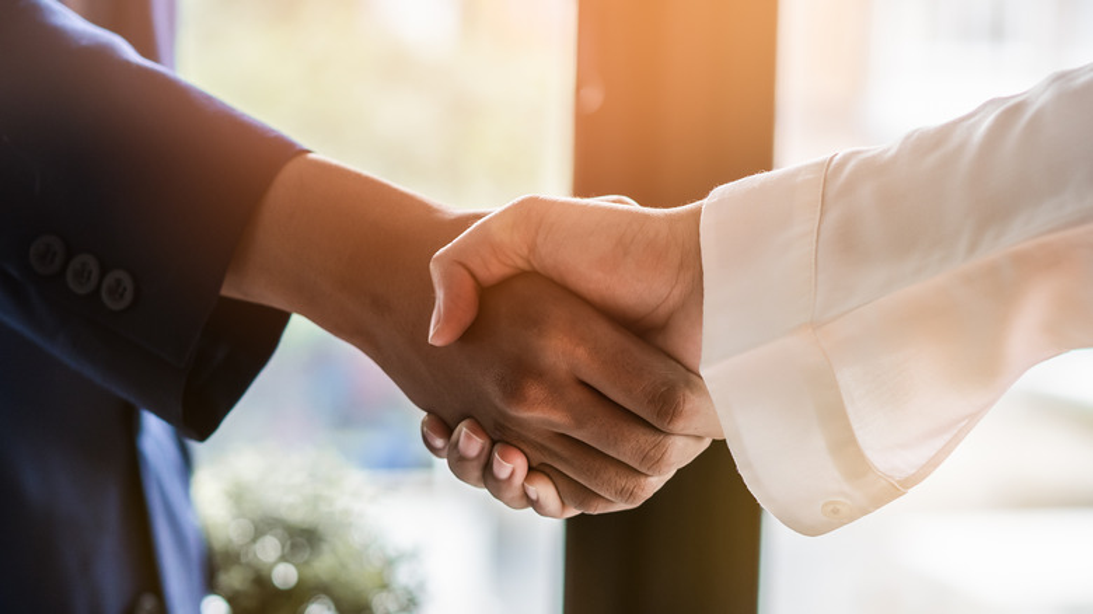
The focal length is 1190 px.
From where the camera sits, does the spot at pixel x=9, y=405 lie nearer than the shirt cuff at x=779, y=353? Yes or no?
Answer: No
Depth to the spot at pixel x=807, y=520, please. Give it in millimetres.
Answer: 389 millimetres
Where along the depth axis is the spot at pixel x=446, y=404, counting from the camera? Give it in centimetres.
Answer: 48.2 centimetres
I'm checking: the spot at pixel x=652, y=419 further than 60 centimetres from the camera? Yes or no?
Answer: No
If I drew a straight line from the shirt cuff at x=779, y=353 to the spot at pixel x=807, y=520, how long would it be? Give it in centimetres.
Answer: 5.9 centimetres
